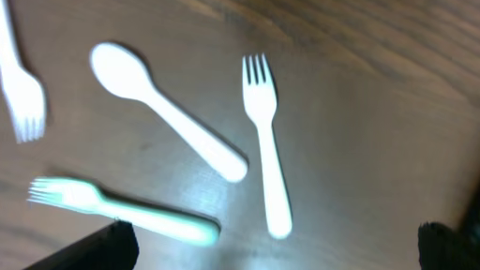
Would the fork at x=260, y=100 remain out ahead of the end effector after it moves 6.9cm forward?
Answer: yes
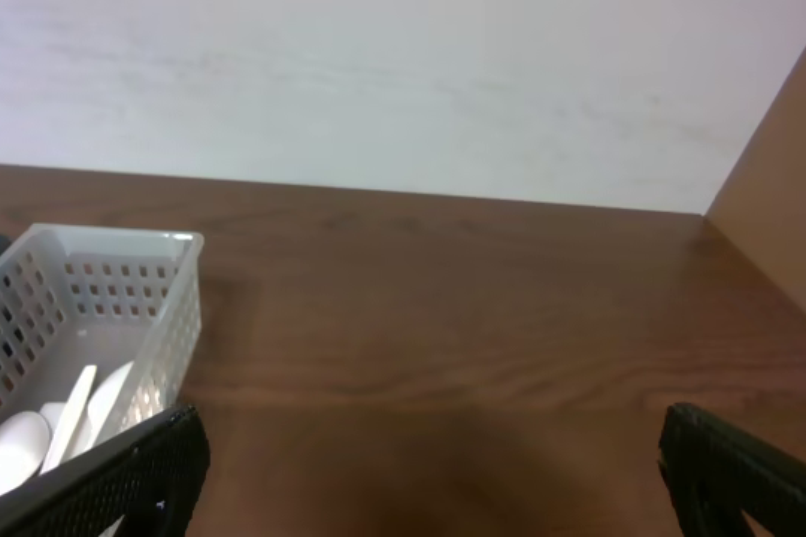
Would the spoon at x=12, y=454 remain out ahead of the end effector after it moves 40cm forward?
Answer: no
